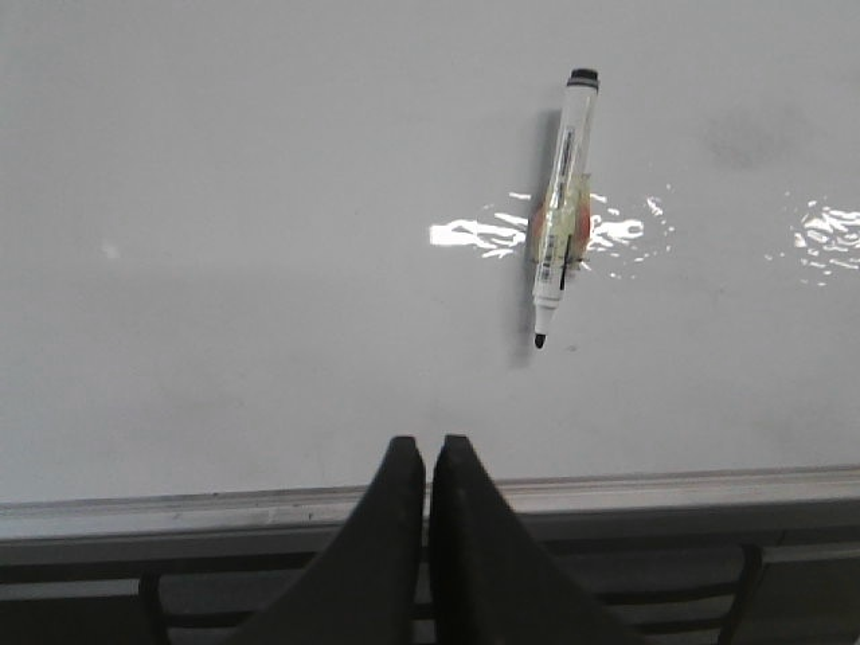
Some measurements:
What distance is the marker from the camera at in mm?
around 315 mm
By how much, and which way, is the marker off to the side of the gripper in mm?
right 66 mm
